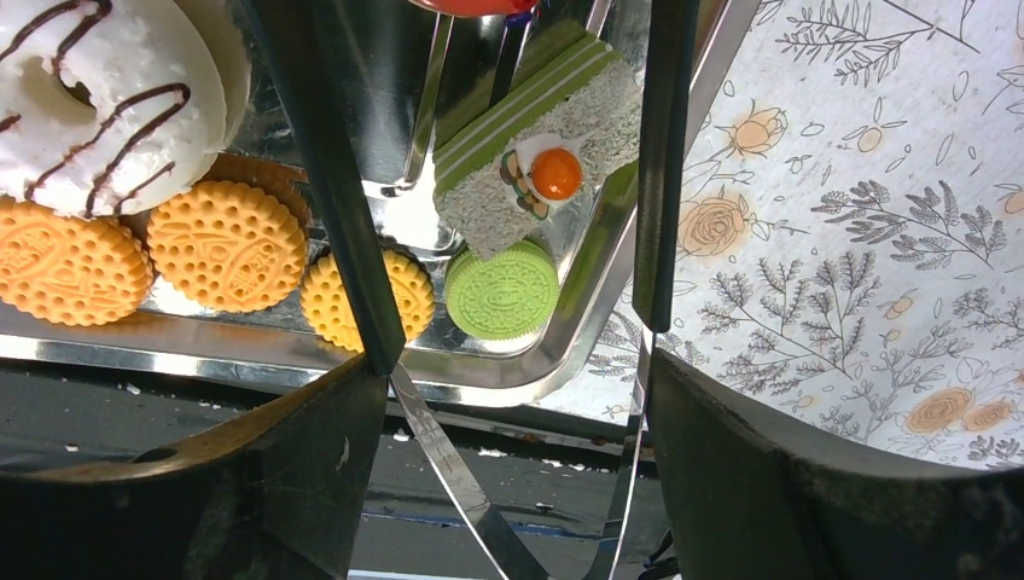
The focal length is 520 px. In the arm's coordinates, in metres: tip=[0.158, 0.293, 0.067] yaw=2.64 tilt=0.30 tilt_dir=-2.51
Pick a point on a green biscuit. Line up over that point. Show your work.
Green biscuit: pixel (502, 289)
Going straight down, the gripper lands at: (497, 267)
Offset right in the image ≈ 0.002 m
Offset up in the image ≈ -0.010 m
Image right, in the arm's axes = (cos(yaw), sin(yaw)) = (cos(2.64), sin(2.64)) = (-0.877, 0.481)
Image up, in the arm's axes = (-sin(yaw), cos(yaw)) = (-0.481, -0.877)
Move = offset right × image right + offset up × image up = 0.002 × (-0.877, 0.481) + (-0.010) × (-0.481, -0.877) = (0.003, 0.010) m
Goal = tip + move = (0.158, 0.293) + (0.003, 0.010) = (0.161, 0.303) m
Length of the move = √(0.003² + 0.010²) = 0.010 m
Lined up to begin with (within 0.02 m)? 0.010 < 0.02, so yes
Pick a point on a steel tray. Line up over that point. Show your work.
Steel tray: pixel (257, 351)
Going straight down, the gripper lands at: (497, 267)
Offset right in the image ≈ -0.095 m
Offset up in the image ≈ -0.031 m
Image right, in the arm's axes = (cos(yaw), sin(yaw)) = (cos(2.64), sin(2.64)) = (-0.877, 0.481)
Image up, in the arm's axes = (-sin(yaw), cos(yaw)) = (-0.481, -0.877)
Move = offset right × image right + offset up × image up = -0.095 × (-0.877, 0.481) + (-0.031) × (-0.481, -0.877) = (0.098, -0.019) m
Goal = tip + move = (0.158, 0.293) + (0.098, -0.019) = (0.256, 0.274) m
Length of the move = √(0.098² + (-0.019)²) = 0.100 m
Lined up to begin with (within 0.02 m)? 0.100 ≥ 0.02, so no
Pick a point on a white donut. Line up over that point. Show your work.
White donut: pixel (100, 160)
Going straight down, the gripper lands at: (497, 267)
Offset right in the image ≈ -0.100 m
Offset up in the image ≈ 0.056 m
Image right, in the arm's axes = (cos(yaw), sin(yaw)) = (cos(2.64), sin(2.64)) = (-0.877, 0.481)
Image up, in the arm's axes = (-sin(yaw), cos(yaw)) = (-0.481, -0.877)
Move = offset right × image right + offset up × image up = -0.100 × (-0.877, 0.481) + 0.056 × (-0.481, -0.877) = (0.061, -0.097) m
Goal = tip + move = (0.158, 0.293) + (0.061, -0.097) = (0.219, 0.196) m
Length of the move = √(0.061² + (-0.097)²) = 0.115 m
Lined up to begin with (within 0.02 m)? 0.115 ≥ 0.02, so no
